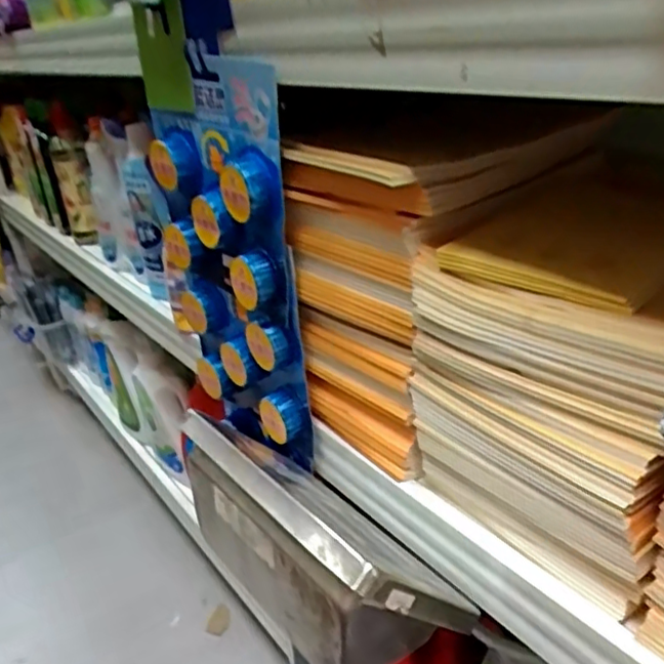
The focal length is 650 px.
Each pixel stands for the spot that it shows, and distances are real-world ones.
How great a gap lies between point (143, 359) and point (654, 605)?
1043mm

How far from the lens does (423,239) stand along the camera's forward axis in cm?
45.6

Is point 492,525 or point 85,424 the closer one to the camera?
point 492,525

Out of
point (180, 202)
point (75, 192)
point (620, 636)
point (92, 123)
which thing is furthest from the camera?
point (75, 192)

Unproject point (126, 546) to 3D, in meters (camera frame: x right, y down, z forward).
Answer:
(-0.437, 0.457, 1.380)

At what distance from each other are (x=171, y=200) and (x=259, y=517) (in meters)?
0.35

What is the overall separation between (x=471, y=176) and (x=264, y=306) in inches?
8.56

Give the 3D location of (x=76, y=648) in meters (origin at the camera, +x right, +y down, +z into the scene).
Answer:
(-0.467, 0.577, 1.185)

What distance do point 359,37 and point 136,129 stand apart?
0.57 metres

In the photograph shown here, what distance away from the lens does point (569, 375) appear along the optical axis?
38.3 centimetres

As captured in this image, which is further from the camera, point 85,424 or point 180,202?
point 85,424

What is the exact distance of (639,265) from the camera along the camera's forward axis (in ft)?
1.34

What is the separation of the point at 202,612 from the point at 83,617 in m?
0.22

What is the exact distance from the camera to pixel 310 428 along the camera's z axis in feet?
2.10

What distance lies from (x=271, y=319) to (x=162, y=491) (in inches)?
36.81

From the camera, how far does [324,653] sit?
0.42m

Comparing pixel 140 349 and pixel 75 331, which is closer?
pixel 140 349

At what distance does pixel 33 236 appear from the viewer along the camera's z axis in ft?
4.52

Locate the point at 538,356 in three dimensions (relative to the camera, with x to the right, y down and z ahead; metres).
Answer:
(0.125, 0.015, 0.394)

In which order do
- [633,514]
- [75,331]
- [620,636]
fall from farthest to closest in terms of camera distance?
[75,331] > [620,636] > [633,514]

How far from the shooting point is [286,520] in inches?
16.34

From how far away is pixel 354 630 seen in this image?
1.332 ft

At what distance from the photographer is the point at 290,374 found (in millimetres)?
645
